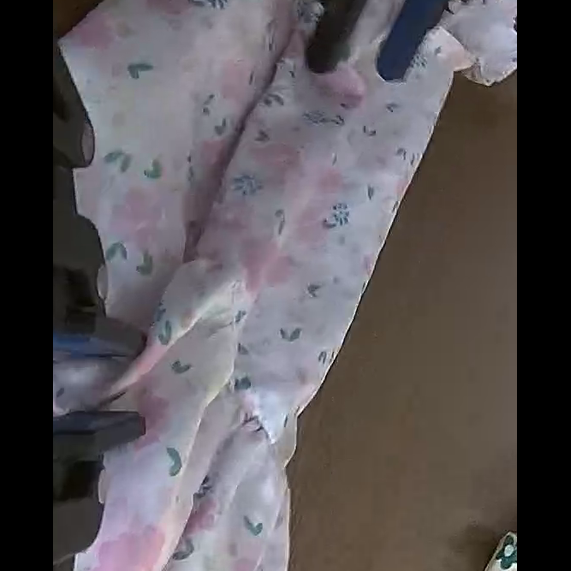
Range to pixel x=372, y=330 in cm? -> ~33.4 centimetres
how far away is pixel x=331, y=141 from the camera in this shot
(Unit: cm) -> ~25.3 centimetres
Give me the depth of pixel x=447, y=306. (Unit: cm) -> ~40.7 centimetres
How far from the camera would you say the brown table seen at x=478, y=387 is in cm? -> ~45.6 centimetres
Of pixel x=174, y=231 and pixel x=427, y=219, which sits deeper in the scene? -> pixel x=427, y=219
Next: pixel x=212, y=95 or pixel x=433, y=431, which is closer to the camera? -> pixel x=212, y=95
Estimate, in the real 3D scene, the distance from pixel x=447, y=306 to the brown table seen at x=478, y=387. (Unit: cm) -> ~8.7 centimetres
